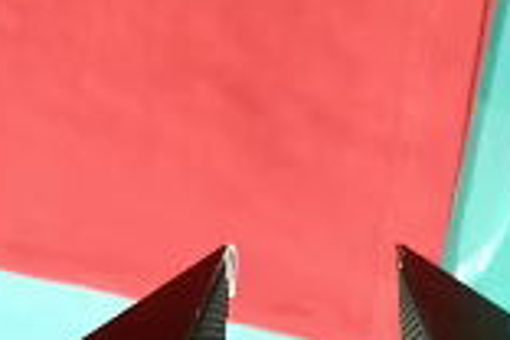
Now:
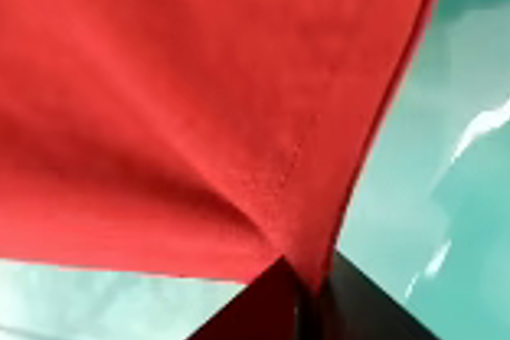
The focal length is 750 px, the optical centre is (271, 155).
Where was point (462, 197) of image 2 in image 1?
out of view
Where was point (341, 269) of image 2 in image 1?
on the gripper
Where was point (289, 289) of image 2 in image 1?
on the gripper
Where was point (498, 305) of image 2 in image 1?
out of view
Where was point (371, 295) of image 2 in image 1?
on the gripper
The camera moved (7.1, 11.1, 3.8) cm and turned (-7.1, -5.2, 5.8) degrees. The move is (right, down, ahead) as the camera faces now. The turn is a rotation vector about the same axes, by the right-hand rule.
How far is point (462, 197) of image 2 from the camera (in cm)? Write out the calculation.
Match in image 1: out of view, so can't triangulate
Estimated depth ≈ 28.2 cm
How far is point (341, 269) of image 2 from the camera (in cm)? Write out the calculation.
Match in image 1: it moves with the camera, so can't triangulate
Estimated depth ≈ 15.3 cm
